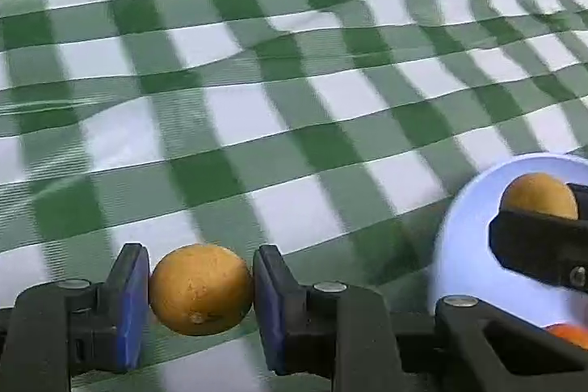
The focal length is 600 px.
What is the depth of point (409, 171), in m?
0.273
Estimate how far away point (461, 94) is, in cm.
31.8
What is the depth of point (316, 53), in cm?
31.7
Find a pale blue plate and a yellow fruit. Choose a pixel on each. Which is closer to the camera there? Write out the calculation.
Pale blue plate: pixel (464, 265), depth ≈ 23.3 cm
Yellow fruit: pixel (200, 287), depth ≈ 12.5 cm
Depths: 12.5 < 23.3
Closer to the camera: yellow fruit
